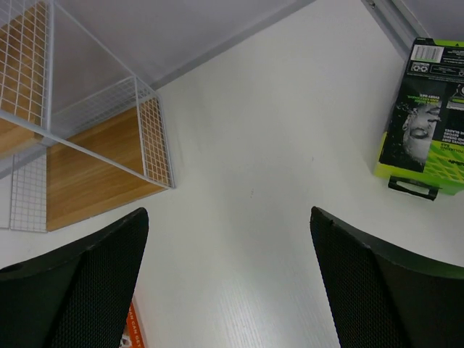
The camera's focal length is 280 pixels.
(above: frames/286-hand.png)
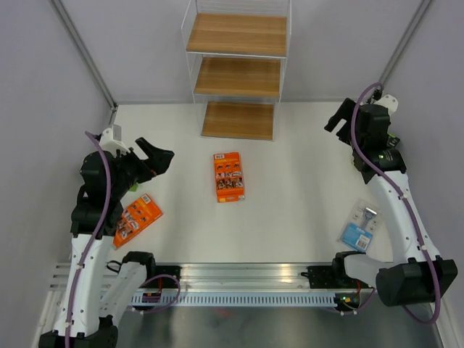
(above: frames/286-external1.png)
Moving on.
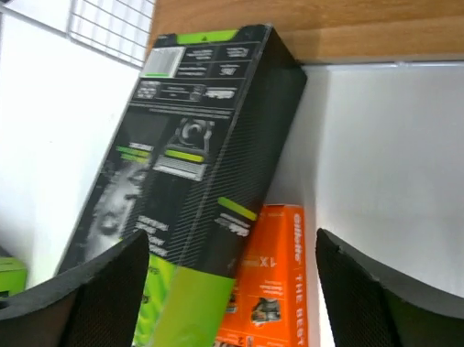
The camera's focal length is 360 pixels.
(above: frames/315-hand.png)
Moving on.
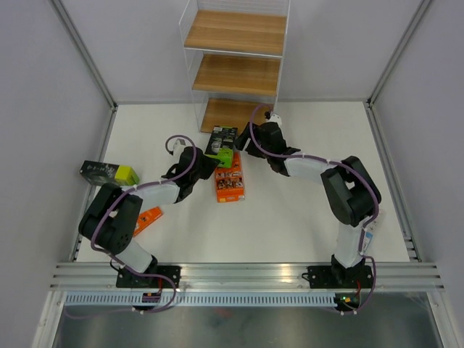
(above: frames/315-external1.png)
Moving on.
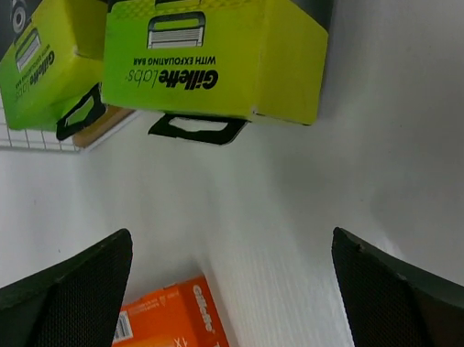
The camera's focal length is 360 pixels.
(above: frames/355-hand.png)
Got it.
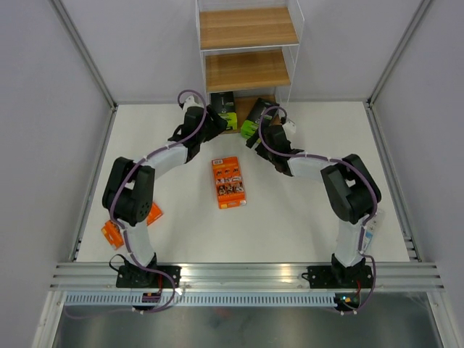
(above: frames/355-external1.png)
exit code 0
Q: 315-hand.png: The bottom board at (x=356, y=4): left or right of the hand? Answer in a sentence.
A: I'd say right.
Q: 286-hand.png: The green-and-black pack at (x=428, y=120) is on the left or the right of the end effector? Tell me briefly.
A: Easy: right.
